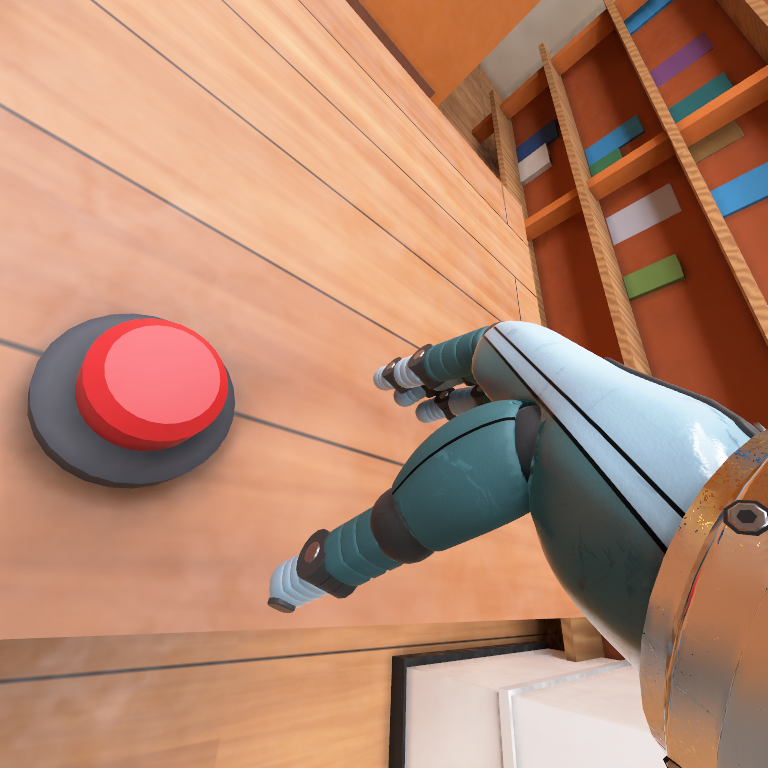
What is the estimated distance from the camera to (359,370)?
310 millimetres

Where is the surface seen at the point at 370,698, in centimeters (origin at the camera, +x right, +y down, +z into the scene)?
(-3.6, 84.3, 102.4)

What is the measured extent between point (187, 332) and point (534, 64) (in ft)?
16.952

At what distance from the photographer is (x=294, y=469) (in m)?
0.243

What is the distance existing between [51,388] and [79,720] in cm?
85.3

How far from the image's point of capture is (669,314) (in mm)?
1674

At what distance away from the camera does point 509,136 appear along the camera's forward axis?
9.270 feet

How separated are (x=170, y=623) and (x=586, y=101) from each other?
3333mm

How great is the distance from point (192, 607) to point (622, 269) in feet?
7.386

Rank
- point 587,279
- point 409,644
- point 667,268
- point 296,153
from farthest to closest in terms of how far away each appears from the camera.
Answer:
1. point 587,279
2. point 667,268
3. point 409,644
4. point 296,153

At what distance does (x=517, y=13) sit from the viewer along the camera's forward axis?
1929 millimetres

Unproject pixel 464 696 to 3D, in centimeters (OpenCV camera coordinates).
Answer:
(19.5, 75.9, 92.8)

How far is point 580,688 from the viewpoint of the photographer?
0.950m

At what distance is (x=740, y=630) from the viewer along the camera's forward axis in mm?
37

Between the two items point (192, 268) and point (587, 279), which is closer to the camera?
point (192, 268)

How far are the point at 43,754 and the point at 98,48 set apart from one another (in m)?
0.966

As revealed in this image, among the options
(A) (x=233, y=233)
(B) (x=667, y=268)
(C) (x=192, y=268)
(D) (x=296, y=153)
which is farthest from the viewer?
(B) (x=667, y=268)

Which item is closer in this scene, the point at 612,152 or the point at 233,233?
the point at 233,233

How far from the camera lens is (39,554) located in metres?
0.154

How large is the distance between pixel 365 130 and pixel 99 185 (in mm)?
314

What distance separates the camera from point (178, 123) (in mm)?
263

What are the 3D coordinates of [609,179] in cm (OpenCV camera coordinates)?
(116.3, -105.5, 197.2)
